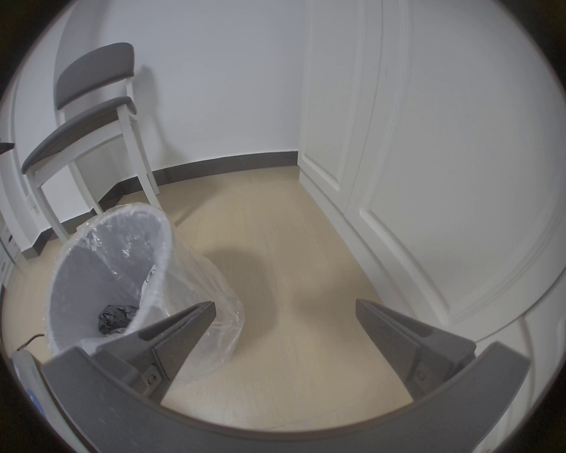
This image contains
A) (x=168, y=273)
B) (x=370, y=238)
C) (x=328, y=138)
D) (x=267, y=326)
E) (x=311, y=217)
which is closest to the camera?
(x=168, y=273)

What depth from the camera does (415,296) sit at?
0.688 ft

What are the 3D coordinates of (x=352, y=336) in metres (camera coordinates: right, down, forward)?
(0.147, 0.230, 0.264)

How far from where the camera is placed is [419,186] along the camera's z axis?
18.9 cm

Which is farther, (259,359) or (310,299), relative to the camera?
(310,299)

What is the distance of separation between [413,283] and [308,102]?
626 mm

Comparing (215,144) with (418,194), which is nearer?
(418,194)

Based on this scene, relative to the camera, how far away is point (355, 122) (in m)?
0.29

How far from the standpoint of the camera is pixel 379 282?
32.2 cm

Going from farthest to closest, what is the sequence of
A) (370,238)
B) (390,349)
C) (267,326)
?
(370,238), (267,326), (390,349)

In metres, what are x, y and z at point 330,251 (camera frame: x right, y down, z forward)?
(0.139, 0.070, 0.436)

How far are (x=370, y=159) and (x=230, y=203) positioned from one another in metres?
0.51

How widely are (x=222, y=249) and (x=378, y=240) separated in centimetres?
40.7

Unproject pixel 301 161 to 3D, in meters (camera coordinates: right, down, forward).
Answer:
(0.082, -0.287, 0.634)

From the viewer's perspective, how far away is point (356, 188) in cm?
34.7

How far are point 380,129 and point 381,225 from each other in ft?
0.64

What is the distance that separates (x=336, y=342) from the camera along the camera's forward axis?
0.26m

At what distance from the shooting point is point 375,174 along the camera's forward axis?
0.28 metres

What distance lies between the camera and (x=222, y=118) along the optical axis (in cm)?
62.2

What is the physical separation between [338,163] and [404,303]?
14.93 inches

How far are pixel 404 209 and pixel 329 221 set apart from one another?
1.012 ft

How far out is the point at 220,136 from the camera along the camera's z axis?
0.68 metres

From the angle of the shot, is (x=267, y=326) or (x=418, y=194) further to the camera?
(x=267, y=326)
